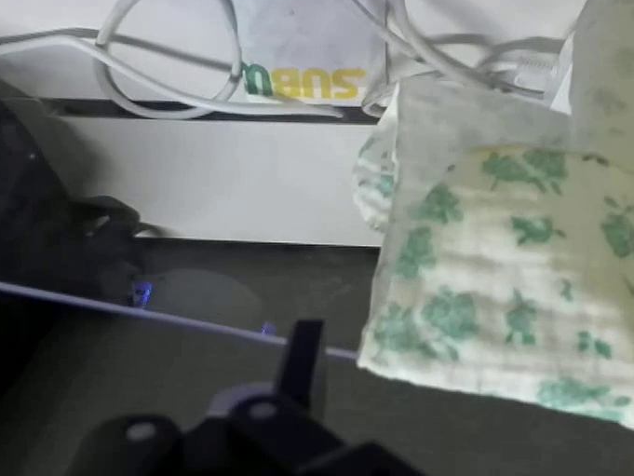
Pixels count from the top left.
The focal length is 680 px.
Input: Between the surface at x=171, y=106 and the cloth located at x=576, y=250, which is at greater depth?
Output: surface at x=171, y=106
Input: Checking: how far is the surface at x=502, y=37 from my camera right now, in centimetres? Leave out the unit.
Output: 53.0
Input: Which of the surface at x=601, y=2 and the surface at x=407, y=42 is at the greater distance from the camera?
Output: surface at x=407, y=42
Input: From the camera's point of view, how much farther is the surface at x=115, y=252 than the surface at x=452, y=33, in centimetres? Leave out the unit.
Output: 22.0
